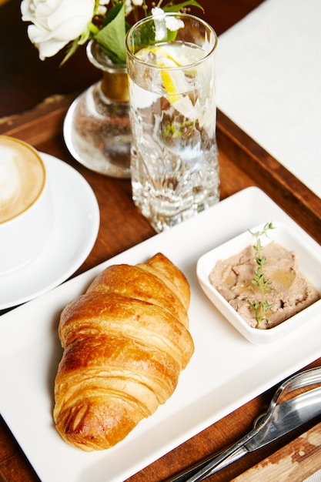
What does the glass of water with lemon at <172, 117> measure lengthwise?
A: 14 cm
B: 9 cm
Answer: A
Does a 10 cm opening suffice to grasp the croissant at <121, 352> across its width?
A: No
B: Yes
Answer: B
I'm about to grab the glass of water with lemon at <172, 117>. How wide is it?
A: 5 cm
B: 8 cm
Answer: A
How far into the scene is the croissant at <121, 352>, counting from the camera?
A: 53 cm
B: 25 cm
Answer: A
